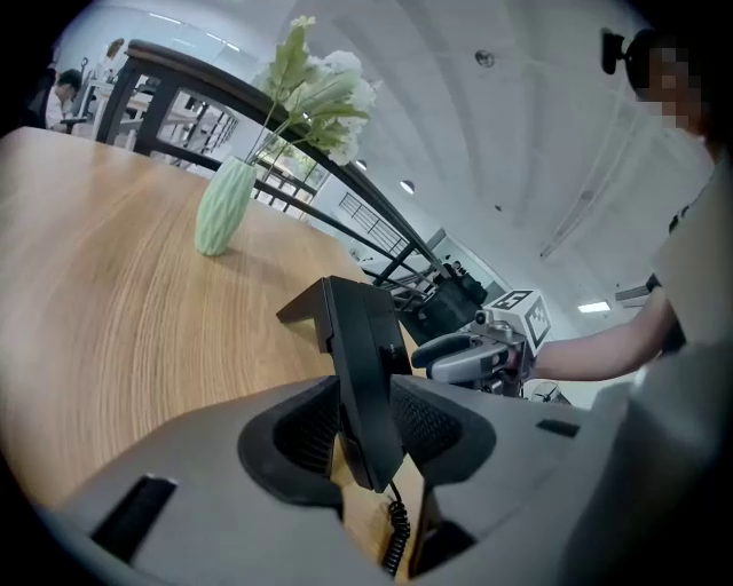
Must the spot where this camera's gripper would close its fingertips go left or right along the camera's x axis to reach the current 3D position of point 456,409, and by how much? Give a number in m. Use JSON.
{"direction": "right", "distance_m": 0.026}

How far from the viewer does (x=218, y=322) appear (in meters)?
0.140

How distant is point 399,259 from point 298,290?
109.1 centimetres

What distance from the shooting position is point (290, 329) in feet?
0.660

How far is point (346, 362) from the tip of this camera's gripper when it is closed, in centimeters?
2.8

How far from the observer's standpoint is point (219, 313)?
0.146 metres

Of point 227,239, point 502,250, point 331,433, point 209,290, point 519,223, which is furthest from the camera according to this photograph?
point 502,250

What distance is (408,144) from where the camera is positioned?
4.026 meters

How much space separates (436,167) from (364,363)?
19.531 ft

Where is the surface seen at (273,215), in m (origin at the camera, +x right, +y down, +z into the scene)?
(-0.251, -0.212, 0.414)

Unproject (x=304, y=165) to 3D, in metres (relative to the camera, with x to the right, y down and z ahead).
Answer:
(-2.187, -4.558, 5.126)

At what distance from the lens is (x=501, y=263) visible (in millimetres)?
4168

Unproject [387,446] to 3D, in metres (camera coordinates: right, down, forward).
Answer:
(0.018, 0.126, 0.114)

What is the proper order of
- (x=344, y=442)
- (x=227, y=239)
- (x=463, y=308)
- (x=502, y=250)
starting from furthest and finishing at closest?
(x=502, y=250) → (x=463, y=308) → (x=227, y=239) → (x=344, y=442)

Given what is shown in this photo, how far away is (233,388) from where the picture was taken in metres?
0.111

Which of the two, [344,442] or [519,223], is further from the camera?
[519,223]

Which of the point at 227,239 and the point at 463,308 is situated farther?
the point at 463,308

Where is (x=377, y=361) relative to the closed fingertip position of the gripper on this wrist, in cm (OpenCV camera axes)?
(0.3, 0.9, 4.3)

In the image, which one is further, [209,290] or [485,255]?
[485,255]

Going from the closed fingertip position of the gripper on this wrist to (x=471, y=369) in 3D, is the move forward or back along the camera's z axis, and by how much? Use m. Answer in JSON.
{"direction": "forward", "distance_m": 0.054}

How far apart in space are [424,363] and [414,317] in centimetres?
164.0

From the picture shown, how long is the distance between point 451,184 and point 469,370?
6.053m

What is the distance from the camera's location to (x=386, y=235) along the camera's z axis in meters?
6.175

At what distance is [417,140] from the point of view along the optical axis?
360.5 centimetres

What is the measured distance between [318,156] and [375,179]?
6879mm

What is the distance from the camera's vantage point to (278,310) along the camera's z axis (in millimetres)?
210

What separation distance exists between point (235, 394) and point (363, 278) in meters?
0.448
